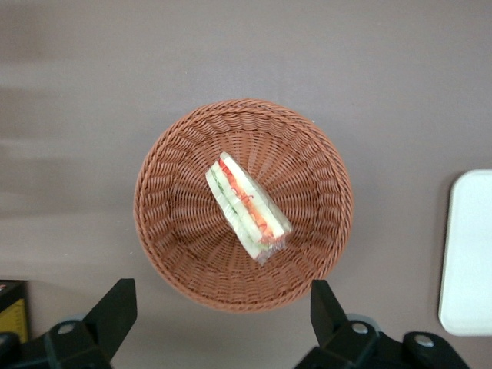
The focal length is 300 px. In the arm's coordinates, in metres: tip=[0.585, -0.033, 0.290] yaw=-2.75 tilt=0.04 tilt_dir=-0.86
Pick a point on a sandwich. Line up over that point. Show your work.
Sandwich: at (247, 203)
Where the gripper would land: (238, 212)
Gap right in the picture ≈ 0.011 m
Gap up in the picture ≈ 0.010 m
Picture right, in the arm's axes = (cos(yaw), sin(yaw)) = (cos(-2.75), sin(-2.75)) = (-0.924, -0.382)
Picture up, in the arm's axes = (-sin(yaw), cos(yaw)) = (0.382, -0.924)
Move = gap right · picture right + gap up · picture up = 0.011 · (-0.924, -0.382) + 0.010 · (0.382, -0.924) = (-0.006, -0.013) m
Target = tip + move = (0.585, -0.033) + (-0.006, -0.013) = (0.579, -0.046) m
Distance to move = √((-0.006)² + (-0.013)²) = 0.014 m
Already lined up (within 0.02 m)? 0.014 < 0.02, so yes
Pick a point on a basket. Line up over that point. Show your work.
Basket: at (177, 254)
Where the gripper would land: (238, 212)
Gap right in the picture ≈ -0.095 m
Gap up in the picture ≈ -0.080 m
Picture right, in the arm's axes = (cos(yaw), sin(yaw)) = (cos(-2.75), sin(-2.75)) = (-0.924, -0.382)
Picture up, in the arm's axes = (-sin(yaw), cos(yaw)) = (0.382, -0.924)
Move = gap right · picture right + gap up · picture up = -0.095 · (-0.924, -0.382) + (-0.080) · (0.382, -0.924) = (0.057, 0.110) m
Target = tip + move = (0.585, -0.033) + (0.057, 0.110) = (0.642, 0.077) m
Distance to move = √(0.057² + 0.110²) = 0.124 m
Already lined up (within 0.02 m)? 0.124 ≥ 0.02, so no
